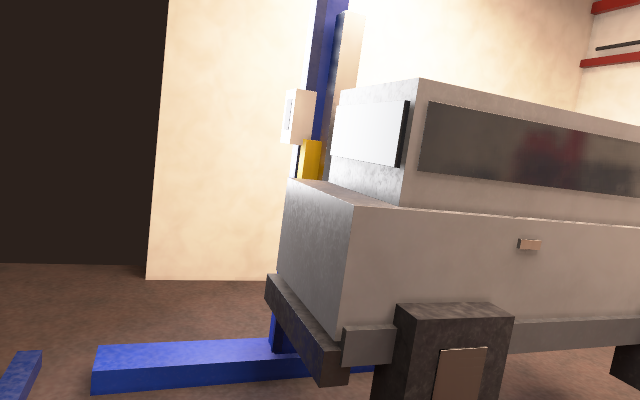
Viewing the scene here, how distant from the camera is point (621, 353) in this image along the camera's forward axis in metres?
2.650

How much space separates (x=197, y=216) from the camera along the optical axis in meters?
5.146

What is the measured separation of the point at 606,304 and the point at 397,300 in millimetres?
1421

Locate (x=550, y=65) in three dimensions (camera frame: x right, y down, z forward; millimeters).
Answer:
(3672, -2143, 6726)

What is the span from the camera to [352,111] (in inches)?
92.20

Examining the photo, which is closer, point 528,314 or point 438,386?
point 438,386

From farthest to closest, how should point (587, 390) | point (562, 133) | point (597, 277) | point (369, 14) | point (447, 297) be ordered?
point (369, 14)
point (587, 390)
point (597, 277)
point (562, 133)
point (447, 297)

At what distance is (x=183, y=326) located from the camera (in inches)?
158.11

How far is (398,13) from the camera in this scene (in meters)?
5.638

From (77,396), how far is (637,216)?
146.58 inches

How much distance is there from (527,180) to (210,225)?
3939 millimetres

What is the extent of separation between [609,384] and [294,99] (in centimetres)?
397.6

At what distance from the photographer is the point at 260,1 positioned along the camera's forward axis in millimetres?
4983

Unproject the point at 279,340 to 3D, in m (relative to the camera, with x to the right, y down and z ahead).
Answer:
(-0.322, 1.116, 3.354)

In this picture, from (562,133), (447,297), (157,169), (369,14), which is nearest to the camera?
(447,297)

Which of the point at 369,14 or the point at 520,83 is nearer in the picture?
the point at 369,14

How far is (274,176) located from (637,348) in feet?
13.057

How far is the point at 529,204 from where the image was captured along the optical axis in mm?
2173

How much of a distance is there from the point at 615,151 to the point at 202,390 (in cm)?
307.5

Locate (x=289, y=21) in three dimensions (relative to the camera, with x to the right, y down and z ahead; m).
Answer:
(-0.372, -2.175, 5.143)

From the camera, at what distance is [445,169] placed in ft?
6.343

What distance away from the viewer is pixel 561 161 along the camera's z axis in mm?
2186

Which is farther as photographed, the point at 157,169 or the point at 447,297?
the point at 157,169
